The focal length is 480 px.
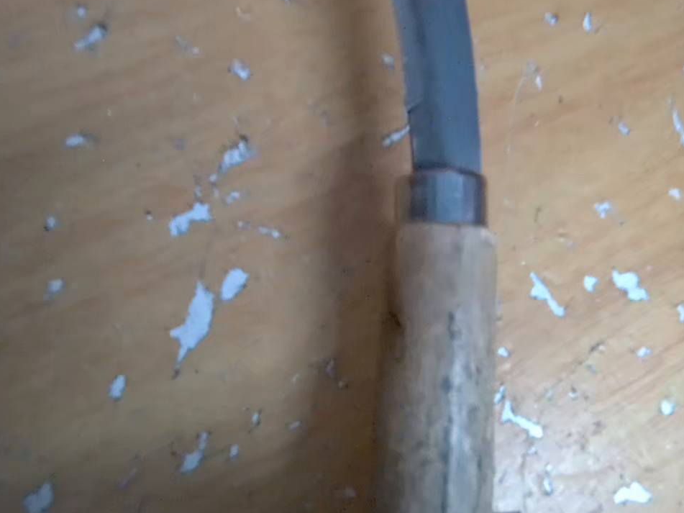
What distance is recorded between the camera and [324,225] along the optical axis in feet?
0.363

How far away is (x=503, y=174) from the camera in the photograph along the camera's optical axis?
4.59 inches

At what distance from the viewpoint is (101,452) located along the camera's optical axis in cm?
10.0

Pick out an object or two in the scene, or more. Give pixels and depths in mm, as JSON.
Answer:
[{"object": "plain sickle", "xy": [442, 359], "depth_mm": 77}]

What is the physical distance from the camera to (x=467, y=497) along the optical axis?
0.246ft

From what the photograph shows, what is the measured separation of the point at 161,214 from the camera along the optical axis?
10.8 cm

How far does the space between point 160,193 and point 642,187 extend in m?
0.118

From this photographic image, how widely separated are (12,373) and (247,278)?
0.149 feet

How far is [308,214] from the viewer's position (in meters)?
0.110

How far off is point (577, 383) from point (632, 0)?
0.100 m

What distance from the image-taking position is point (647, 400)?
11.2 cm

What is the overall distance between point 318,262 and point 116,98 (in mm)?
51

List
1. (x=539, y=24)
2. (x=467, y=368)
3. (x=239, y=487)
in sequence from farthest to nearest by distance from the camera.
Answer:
(x=539, y=24) > (x=239, y=487) > (x=467, y=368)

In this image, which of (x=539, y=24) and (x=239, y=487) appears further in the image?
(x=539, y=24)

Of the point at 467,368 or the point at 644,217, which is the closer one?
the point at 467,368

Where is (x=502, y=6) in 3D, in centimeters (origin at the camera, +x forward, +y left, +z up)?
(12.3, -4.2, 6.0)

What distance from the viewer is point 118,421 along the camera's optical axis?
0.332ft

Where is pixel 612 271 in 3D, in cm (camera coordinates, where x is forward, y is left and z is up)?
(11.6, -7.0, -0.4)
